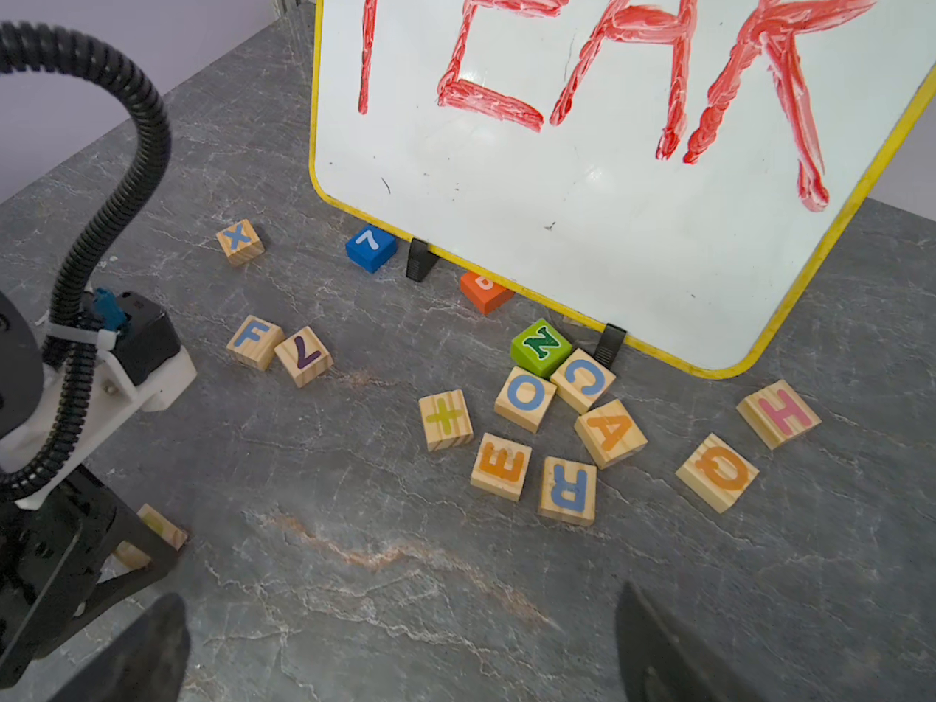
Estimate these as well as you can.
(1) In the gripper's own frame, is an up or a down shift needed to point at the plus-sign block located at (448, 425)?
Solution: Move down.
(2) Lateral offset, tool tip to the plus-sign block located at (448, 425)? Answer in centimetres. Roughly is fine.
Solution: Best guess: 3 centimetres to the right.
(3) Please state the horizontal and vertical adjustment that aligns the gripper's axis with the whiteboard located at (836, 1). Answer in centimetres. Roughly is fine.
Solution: The gripper should go 19 centimetres to the right and 12 centimetres up.
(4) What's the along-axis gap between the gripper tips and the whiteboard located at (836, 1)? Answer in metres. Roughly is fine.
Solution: Looks like 0.20 metres.
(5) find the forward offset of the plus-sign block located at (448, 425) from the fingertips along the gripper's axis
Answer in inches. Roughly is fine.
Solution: The plus-sign block located at (448, 425): 8 inches.
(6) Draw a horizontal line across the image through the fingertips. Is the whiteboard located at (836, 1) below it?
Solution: No.
